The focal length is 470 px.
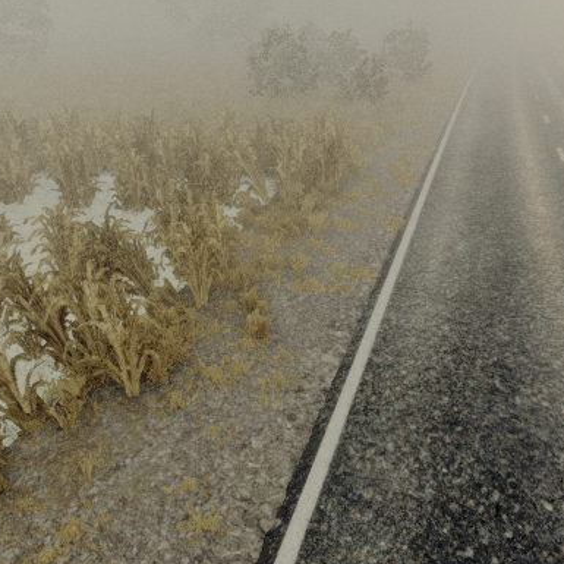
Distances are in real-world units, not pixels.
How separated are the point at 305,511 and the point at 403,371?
2394mm

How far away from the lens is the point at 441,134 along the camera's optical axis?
59.6 feet

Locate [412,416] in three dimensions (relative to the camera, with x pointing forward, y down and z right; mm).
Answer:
(5908, 1534, 1519)

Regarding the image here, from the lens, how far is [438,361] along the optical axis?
673 cm

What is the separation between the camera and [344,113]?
20.0 meters

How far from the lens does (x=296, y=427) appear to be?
5.96m

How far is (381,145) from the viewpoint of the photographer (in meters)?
16.7

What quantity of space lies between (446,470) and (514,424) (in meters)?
1.15

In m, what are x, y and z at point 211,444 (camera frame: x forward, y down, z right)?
(5.72, 1.83, -0.83)

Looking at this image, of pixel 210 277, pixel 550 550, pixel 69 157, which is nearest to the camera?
pixel 550 550

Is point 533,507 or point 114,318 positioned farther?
point 114,318

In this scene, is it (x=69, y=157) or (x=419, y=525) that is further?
(x=69, y=157)

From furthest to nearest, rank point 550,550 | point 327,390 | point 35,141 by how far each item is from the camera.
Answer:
point 35,141 → point 327,390 → point 550,550

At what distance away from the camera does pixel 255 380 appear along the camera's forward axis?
6612mm

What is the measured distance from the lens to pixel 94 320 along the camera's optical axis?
5993 mm

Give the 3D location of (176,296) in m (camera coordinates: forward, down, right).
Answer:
(8.36, 0.22, -1.89)

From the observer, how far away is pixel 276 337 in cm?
739

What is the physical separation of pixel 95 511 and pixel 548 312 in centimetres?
685

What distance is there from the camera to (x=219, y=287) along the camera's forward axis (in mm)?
8434

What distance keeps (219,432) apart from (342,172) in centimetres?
878

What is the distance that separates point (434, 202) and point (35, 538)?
1029 cm

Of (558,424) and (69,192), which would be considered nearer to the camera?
(558,424)

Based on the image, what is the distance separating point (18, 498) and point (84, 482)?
2.13 feet
